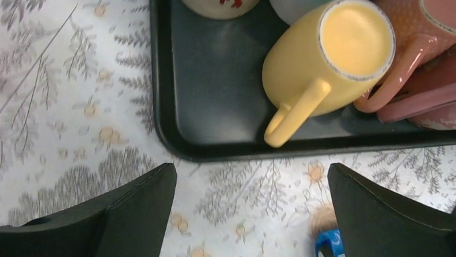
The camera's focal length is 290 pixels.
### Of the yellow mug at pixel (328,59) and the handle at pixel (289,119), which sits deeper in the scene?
the handle

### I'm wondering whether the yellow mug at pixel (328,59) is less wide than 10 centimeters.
yes

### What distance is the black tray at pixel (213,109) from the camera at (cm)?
26.5 centimeters

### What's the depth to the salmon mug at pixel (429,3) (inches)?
7.7 inches

